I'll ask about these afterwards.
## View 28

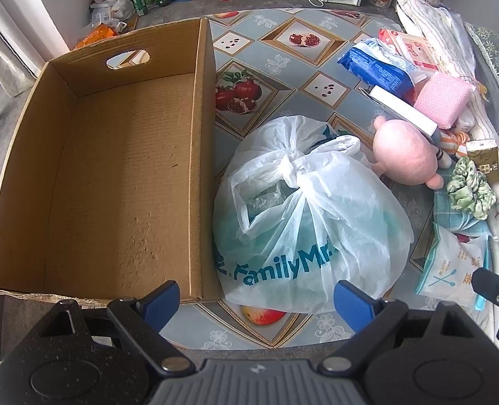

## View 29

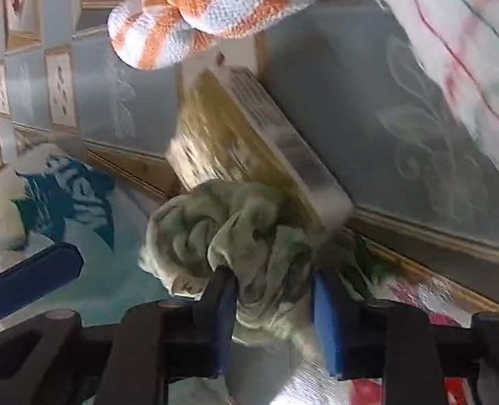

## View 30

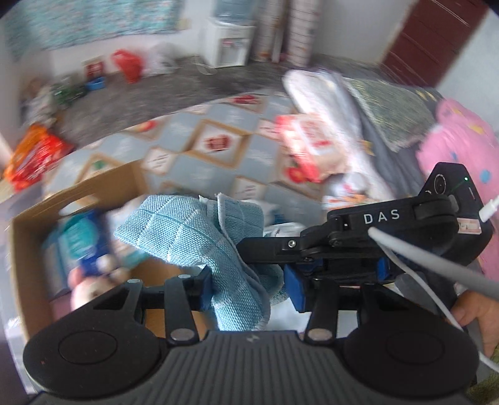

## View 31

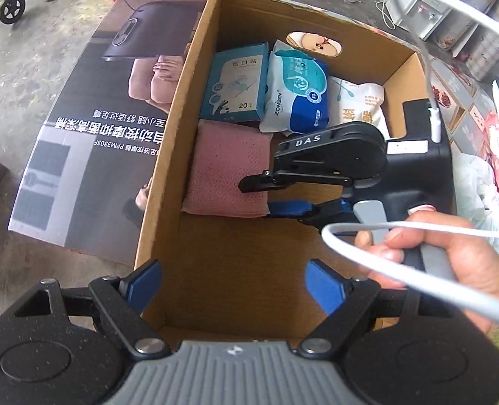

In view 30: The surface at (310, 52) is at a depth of 1.533 metres.
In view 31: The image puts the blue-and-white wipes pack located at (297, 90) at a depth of 0.309 metres.
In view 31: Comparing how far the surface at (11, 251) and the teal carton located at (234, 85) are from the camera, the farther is the surface at (11, 251).
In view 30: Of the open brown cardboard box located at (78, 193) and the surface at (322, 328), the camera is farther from the open brown cardboard box located at (78, 193).
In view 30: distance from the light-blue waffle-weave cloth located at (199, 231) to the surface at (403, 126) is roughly 0.784 metres
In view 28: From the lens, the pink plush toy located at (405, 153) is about 0.282 metres away.
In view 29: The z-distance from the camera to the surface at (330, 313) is 0.100 metres.
